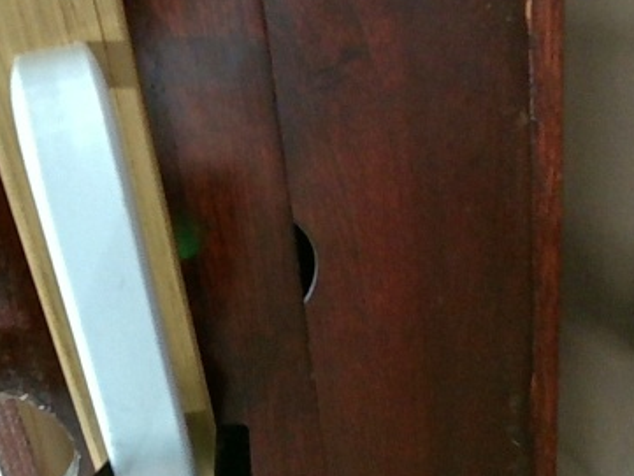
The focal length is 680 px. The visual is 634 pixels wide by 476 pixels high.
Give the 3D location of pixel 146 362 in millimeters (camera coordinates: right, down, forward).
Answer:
(-29, 21, 113)

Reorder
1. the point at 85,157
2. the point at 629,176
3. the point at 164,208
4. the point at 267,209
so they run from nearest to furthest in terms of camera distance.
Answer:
the point at 85,157 < the point at 164,208 < the point at 267,209 < the point at 629,176

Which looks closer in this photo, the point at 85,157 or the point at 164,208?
the point at 85,157

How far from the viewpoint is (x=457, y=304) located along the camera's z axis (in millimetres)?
250

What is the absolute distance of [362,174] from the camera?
22.0 cm

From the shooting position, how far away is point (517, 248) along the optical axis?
251 millimetres

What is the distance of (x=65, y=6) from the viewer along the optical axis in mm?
114

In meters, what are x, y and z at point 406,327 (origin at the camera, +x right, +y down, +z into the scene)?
(0.031, 0.031, 0.247)

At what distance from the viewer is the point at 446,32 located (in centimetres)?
21.2

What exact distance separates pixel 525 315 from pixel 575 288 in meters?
0.019

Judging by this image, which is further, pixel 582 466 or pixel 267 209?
pixel 582 466

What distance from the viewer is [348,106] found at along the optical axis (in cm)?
21.0

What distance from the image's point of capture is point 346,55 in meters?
0.204

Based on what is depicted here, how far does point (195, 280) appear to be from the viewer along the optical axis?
0.154 meters

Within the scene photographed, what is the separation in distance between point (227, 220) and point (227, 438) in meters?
0.048

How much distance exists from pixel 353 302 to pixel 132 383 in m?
0.129

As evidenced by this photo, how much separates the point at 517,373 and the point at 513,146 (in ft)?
0.296

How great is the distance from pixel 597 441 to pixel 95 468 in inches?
7.70

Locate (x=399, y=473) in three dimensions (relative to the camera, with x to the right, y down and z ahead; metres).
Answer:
(0.031, 0.090, 0.272)

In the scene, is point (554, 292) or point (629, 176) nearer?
point (629, 176)

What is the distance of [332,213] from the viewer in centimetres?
22.1

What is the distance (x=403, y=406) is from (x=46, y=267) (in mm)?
170

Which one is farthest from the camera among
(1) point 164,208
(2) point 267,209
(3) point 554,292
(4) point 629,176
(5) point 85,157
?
(3) point 554,292
